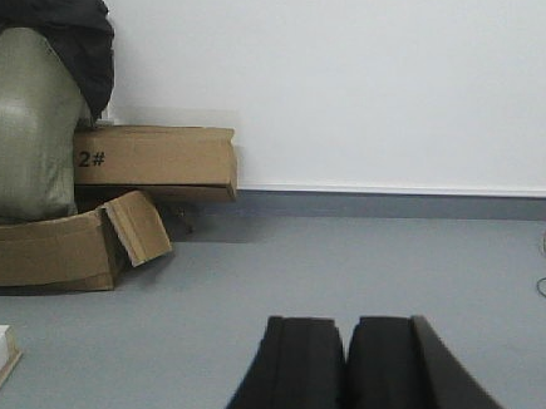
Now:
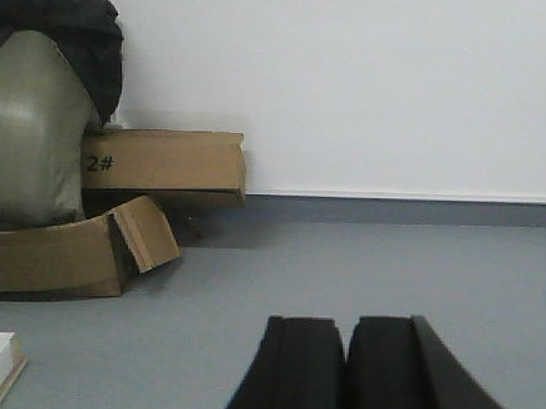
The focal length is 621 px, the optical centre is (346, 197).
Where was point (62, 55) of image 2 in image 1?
[53, 52]
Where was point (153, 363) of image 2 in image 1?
[147, 355]
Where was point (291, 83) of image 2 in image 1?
[281, 79]
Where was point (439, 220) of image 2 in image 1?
[428, 213]
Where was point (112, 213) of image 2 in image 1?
[104, 208]
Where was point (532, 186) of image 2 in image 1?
[519, 180]
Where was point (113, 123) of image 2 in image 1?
[105, 119]
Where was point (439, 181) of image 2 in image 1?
[428, 175]
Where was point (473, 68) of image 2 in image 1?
[461, 64]
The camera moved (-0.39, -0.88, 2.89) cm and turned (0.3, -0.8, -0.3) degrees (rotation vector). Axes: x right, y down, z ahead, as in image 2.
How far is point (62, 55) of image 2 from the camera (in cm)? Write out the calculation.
Match in image 1: (53, 52)
Lens distortion: small
With the camera's turn undone = (53, 52) rotated by (-0.3, 0.8, 0.3) degrees = (65, 55)
Disparity in x = 65 - 62 = 3 px, too small to triangulate
Estimated depth ~ 186.1 cm
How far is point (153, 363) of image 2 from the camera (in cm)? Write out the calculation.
Match in image 1: (147, 355)
Lens distortion: small
With the camera's turn undone = (147, 355) rotated by (-0.3, 0.8, 0.3) degrees = (155, 357)
Disparity in y = 357 - 363 = -6 px, too small to triangulate
Estimated depth ~ 157.8 cm
